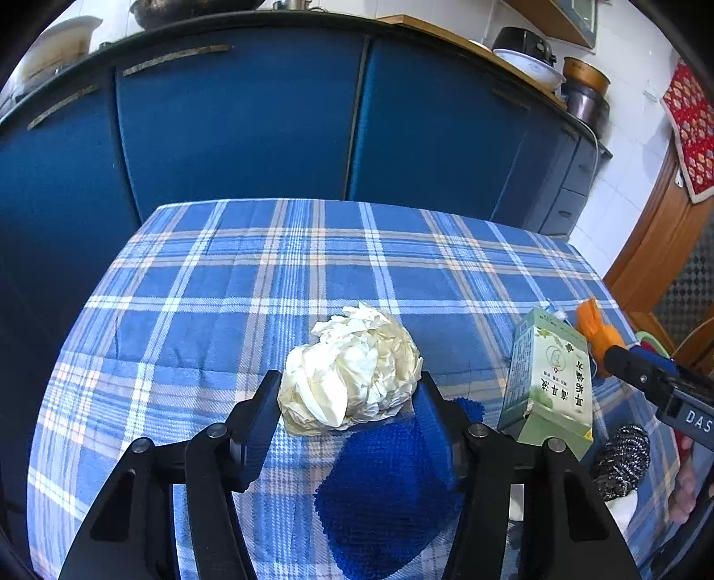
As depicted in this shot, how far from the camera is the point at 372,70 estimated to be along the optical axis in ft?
1.031

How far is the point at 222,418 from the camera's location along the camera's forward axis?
0.386 ft

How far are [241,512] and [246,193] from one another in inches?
17.12

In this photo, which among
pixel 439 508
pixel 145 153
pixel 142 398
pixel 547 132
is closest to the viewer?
pixel 439 508

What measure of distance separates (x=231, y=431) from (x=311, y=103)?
43.0 centimetres

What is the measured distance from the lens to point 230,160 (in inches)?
13.80

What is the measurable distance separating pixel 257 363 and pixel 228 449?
2.95 inches

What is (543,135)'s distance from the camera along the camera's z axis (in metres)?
0.521

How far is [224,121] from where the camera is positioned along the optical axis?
30.0 cm

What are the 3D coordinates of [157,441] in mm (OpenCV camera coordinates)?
(-98, 69, 101)

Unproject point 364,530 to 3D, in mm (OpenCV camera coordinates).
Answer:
(5, 79, 72)

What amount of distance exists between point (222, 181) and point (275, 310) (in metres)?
0.322

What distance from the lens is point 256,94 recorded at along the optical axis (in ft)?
0.949

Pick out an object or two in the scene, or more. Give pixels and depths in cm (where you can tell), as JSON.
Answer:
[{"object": "scourer", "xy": [622, 459]}, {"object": "crumpled white paper ball", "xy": [352, 367], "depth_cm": 9.4}, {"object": "blue cloth", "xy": [393, 486], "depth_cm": 8.4}, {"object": "blue plaid tablecloth", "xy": [267, 267], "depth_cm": 19.4}, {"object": "green carton", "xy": [551, 379], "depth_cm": 12.1}]

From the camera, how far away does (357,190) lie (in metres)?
0.484

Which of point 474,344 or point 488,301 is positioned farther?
point 488,301

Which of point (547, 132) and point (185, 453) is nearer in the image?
point (185, 453)

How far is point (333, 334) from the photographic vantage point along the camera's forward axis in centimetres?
10.5
